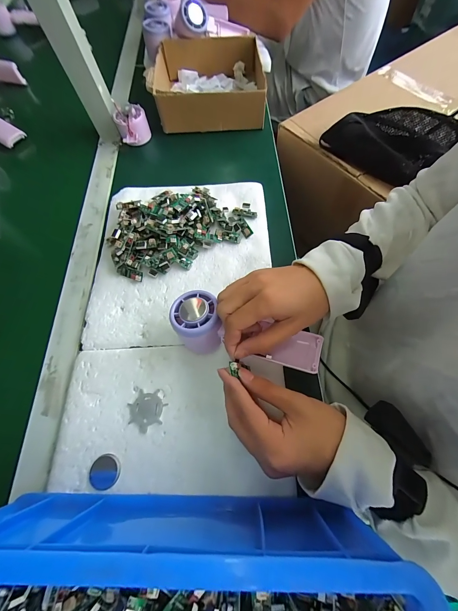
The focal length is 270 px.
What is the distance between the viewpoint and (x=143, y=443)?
30.4 cm

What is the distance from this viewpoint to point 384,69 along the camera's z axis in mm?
555

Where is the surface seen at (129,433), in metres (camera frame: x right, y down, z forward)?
(-0.106, 0.135, 0.309)

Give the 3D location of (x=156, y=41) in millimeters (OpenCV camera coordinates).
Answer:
(-145, -539, 513)

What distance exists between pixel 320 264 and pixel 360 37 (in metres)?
0.822

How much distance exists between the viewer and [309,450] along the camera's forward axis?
231 mm

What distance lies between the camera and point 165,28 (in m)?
0.500

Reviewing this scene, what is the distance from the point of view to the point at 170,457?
298mm

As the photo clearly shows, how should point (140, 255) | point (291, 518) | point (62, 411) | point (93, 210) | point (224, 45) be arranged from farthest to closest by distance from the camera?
point (224, 45)
point (93, 210)
point (140, 255)
point (62, 411)
point (291, 518)

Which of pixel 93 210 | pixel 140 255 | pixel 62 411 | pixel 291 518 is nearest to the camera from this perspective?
pixel 291 518

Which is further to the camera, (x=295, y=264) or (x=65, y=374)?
(x=65, y=374)

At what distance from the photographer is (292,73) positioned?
77.1 centimetres

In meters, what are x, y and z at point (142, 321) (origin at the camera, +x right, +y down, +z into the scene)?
(-0.110, 0.018, 0.358)

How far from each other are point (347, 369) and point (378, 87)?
0.601 m

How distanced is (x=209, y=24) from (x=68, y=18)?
0.932ft

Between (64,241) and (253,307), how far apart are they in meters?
0.717

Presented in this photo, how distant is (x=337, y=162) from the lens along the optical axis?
459mm

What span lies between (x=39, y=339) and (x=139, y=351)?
63.4cm

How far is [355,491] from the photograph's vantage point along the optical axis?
237 millimetres

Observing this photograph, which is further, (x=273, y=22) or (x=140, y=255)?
(x=273, y=22)

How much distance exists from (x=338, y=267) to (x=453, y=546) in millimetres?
248

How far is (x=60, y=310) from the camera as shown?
38.3 centimetres
